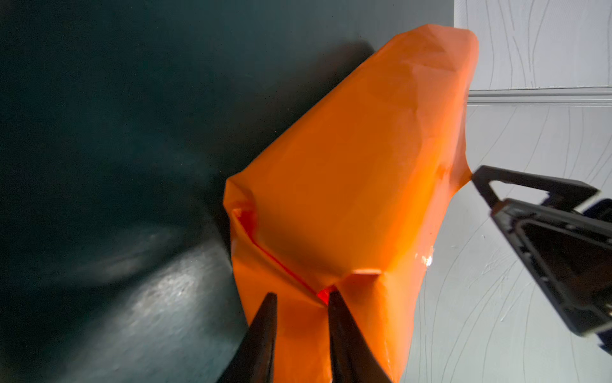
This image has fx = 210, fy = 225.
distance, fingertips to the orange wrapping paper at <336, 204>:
4.7 cm
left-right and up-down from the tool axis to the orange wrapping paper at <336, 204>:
1.3 cm to the right, 4.3 cm up
